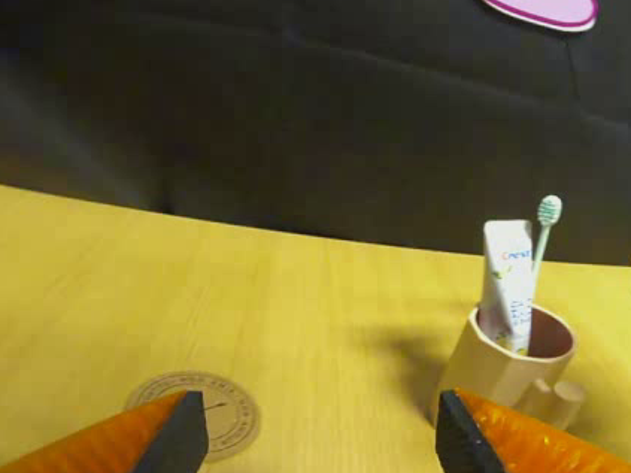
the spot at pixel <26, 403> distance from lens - 25.8 cm.
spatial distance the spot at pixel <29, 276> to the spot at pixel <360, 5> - 42.9 cm.
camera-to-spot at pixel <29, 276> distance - 38.6 cm.
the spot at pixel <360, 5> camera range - 40.5 cm.
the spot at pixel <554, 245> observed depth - 57.9 cm.
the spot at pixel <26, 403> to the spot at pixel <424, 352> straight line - 31.0 cm.
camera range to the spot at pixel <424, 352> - 38.8 cm.
